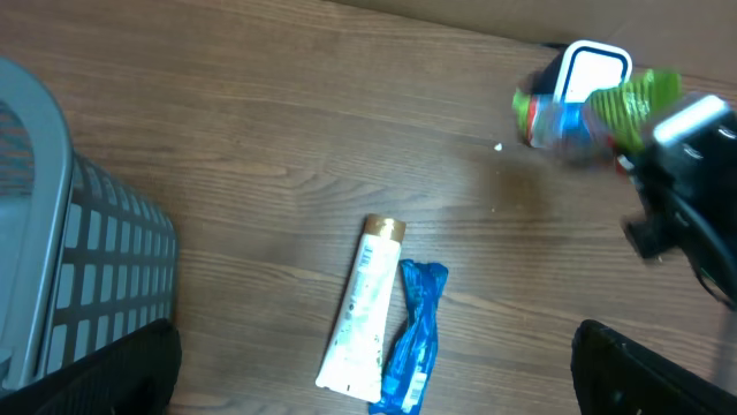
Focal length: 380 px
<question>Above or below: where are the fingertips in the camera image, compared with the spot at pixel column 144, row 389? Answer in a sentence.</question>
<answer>The fingertips appear above the spot at pixel column 144, row 389 in the camera image.</answer>
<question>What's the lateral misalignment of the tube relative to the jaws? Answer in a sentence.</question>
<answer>Measured sideways from the fingers, the position of the tube is 2.4cm left.</answer>
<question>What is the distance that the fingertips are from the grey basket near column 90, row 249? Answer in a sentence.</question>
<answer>The grey basket lies roughly 23.7cm from the fingertips.</answer>
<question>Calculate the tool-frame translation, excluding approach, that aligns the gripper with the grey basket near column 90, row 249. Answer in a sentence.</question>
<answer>In the gripper frame, pointing the fingers straight at the grey basket near column 90, row 249 calls for a shift of 18.4cm left and 5.9cm down.</answer>
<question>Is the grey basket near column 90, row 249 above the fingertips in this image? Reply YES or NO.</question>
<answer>YES.</answer>
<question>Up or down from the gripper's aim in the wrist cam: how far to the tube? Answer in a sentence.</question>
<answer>Viewed through the wrist-mounted camera, the tube is displaced vertically from the gripper's boresight by 29.2cm down.</answer>
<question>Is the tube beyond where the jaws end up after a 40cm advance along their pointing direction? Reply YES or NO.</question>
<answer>NO</answer>
